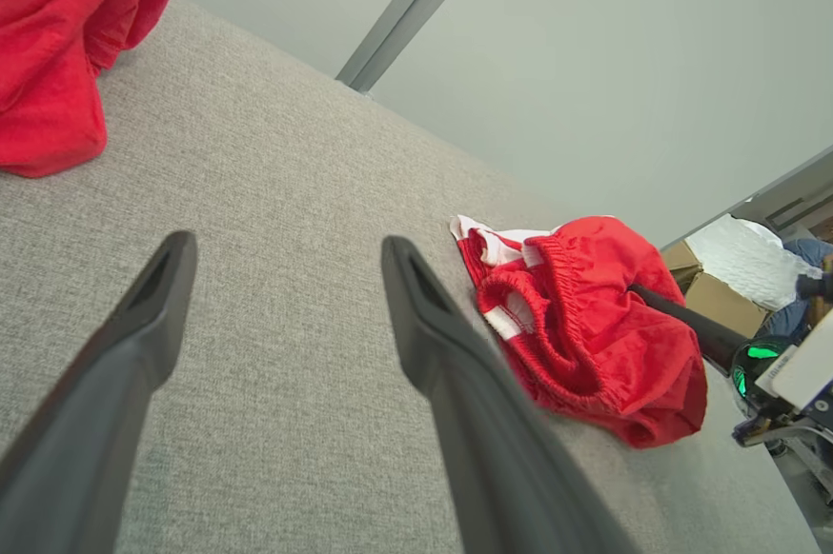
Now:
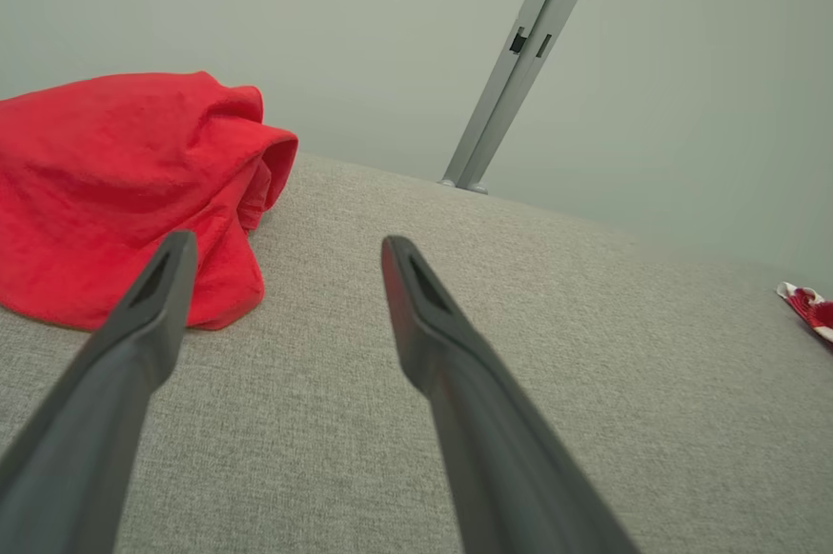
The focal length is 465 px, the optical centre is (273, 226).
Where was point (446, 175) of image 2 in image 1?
[342, 73]
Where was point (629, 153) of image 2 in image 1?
[506, 95]
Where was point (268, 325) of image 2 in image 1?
[103, 183]
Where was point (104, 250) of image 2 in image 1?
out of view
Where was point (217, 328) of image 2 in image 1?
[34, 176]
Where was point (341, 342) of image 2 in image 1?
[189, 216]
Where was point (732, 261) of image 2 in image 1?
[562, 208]
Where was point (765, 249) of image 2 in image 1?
[582, 207]
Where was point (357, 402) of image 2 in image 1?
[193, 282]
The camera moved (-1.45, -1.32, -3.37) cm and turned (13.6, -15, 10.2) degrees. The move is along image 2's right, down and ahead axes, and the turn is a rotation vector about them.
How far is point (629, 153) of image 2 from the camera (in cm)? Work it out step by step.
Same point in image 1: (506, 95)
Lens distortion: too large to triangulate
Depth by eye ≈ 70.5 cm
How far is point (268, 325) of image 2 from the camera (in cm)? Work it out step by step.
Same point in image 1: (103, 183)
Lens distortion: small
Without the rotation = (103, 183) rotated by (-13.6, 15, -10.2) degrees = (235, 312)
Parallax in x = 235 - 268 = -33 px
Pixels from centre = 235 - 273 = -38 px
Depth = (focal length · move right - pixels from centre · move ahead) / parallax = (465 · (-1.45) - (-38) · (-3.37)) / (-33) = (-674.25 - 128.06) / (-33) = -802.31 / (-33) = 24.3 cm
